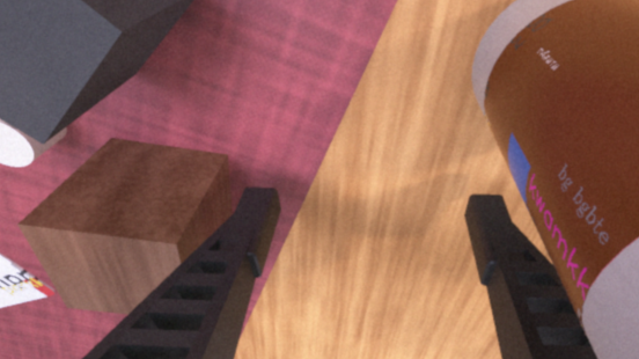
you're the gripper. is the bottle @ (x=628, y=183) less than 20 cm from your fingertips?

yes

lateral offset of the cap @ (x=20, y=145) from the gripper fingers? [centimetres]

10.1 cm left

Does the extended centerline of the gripper come within 2.2 cm of point (x=361, y=74)?

no

Tell the distance of the fingers tips to the cube @ (x=127, y=221). [centimetres]

6.7 cm

Please tell me the depth of the cap @ (x=20, y=145) as seen from the camera. [centimetres]

10.2 cm

